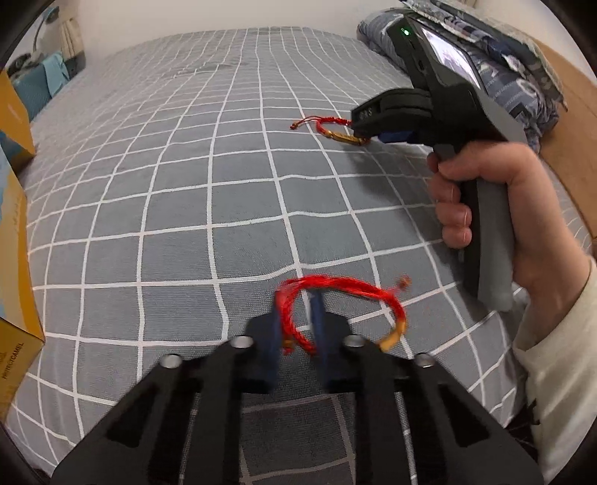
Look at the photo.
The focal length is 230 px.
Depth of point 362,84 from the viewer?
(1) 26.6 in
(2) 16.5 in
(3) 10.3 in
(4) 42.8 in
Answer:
2
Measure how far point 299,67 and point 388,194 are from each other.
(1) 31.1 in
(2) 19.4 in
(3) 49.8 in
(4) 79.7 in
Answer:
2
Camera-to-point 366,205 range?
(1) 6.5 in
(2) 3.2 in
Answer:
1
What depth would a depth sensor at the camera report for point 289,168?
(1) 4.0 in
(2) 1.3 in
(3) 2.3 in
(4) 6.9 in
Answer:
4
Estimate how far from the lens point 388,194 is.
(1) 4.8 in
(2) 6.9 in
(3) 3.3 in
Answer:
2
